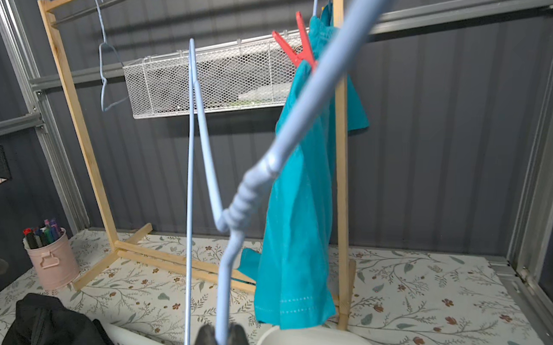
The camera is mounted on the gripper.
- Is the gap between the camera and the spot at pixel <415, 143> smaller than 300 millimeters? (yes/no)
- no
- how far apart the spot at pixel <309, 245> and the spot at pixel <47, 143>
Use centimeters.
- 93.8 centimeters
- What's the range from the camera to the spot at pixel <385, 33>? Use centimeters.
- 58.7 centimeters
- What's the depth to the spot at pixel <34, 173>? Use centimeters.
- 76.0 centimeters
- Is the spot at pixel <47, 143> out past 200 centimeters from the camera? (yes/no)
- no
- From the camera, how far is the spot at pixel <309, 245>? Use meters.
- 0.211 meters
